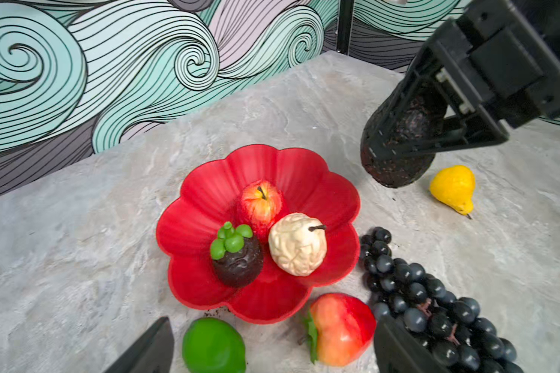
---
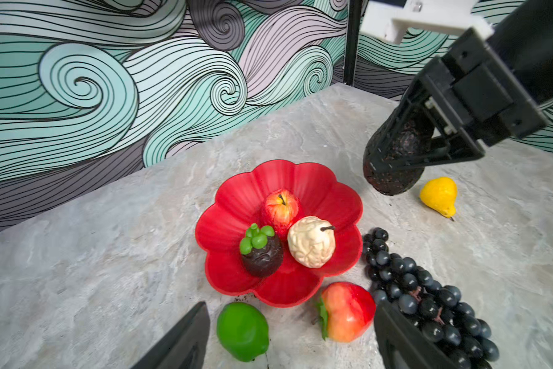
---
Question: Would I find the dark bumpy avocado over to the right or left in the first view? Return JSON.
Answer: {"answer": "right"}

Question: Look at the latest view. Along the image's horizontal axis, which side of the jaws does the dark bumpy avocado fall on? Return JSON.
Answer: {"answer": "right"}

